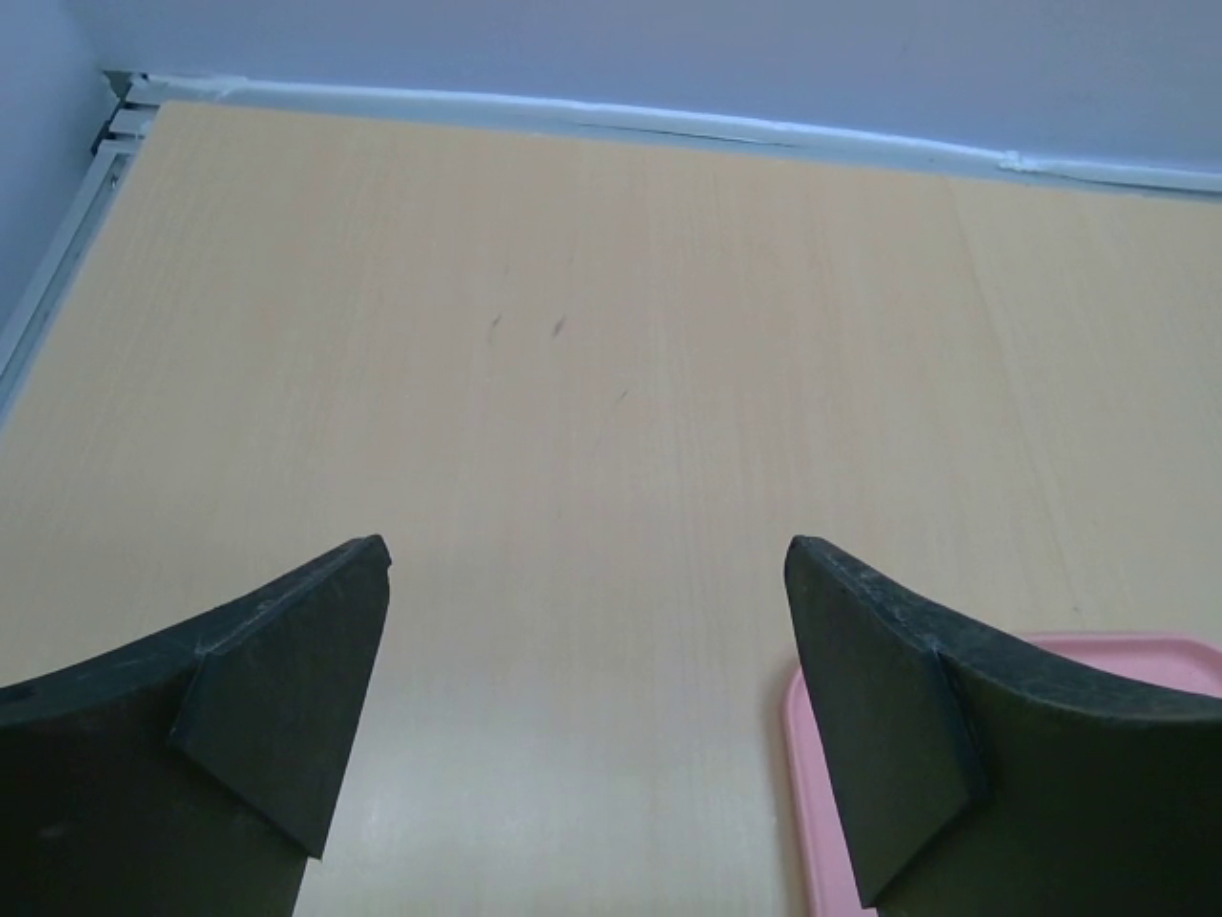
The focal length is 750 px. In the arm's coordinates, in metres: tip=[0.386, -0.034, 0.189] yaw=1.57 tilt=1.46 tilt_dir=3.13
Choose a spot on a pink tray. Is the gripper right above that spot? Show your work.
Pink tray: pixel (1169, 660)
Where the gripper would land: (560, 748)
Offset right in the image ≈ 0.276 m
Offset up in the image ≈ 0.040 m
Image right, in the arm's axes = (cos(yaw), sin(yaw)) = (cos(1.57), sin(1.57)) = (0.001, 1.000)
Image up, in the arm's axes = (-sin(yaw), cos(yaw)) = (-1.000, 0.001)
Move = offset right × image right + offset up × image up = 0.276 × (0.001, 1.000) + 0.040 × (-1.000, 0.001) = (-0.040, 0.276) m
Target = tip + move = (0.386, -0.034) + (-0.040, 0.276) = (0.346, 0.242) m
Length of the move = √((-0.040)² + 0.276²) = 0.279 m
Lined up (within 0.02 m)? 0.279 ≥ 0.02, so no
